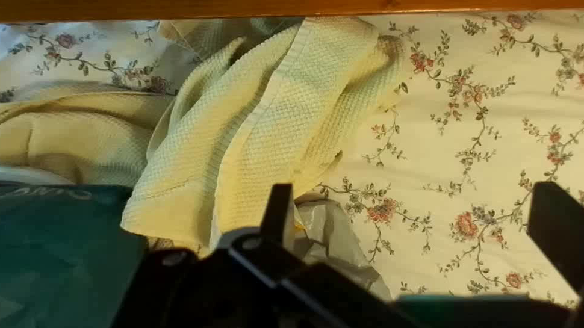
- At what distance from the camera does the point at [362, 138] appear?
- 560 mm
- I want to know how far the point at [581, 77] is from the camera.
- 534 mm
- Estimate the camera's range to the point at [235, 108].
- 468 mm
